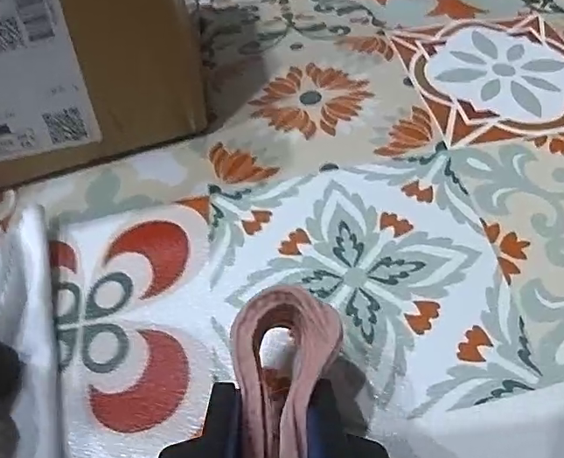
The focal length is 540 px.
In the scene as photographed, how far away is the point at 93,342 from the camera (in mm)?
163

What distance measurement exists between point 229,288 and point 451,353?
71 millimetres

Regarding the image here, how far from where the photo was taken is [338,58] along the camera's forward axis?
0.249 m

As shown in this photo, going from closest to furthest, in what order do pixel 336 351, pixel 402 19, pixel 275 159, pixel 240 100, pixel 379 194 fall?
pixel 336 351 < pixel 379 194 < pixel 275 159 < pixel 240 100 < pixel 402 19

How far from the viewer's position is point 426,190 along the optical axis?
0.183 meters

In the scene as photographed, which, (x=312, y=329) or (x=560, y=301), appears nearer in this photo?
(x=312, y=329)

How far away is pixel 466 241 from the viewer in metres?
0.166

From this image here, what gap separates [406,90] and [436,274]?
0.319 ft

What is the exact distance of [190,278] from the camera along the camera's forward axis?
174mm

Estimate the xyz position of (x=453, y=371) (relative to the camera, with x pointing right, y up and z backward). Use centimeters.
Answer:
(4.7, -3.8, -13.8)

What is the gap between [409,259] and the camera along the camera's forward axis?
0.165m

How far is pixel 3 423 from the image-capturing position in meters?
0.143

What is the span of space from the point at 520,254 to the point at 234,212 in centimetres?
9.8

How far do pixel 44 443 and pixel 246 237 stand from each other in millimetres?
94

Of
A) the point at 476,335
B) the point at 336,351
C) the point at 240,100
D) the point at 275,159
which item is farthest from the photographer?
the point at 240,100

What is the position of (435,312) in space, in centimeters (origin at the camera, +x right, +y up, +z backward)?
(4.5, -2.4, -15.1)

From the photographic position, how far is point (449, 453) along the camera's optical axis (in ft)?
0.404

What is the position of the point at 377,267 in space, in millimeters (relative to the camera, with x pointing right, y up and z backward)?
(29, -12, -165)

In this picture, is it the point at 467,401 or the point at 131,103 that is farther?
the point at 131,103

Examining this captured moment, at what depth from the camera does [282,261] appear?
0.173 meters

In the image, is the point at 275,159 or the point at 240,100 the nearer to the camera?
the point at 275,159

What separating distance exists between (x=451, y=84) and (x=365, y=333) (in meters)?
0.128

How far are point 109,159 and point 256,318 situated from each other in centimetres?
13.0
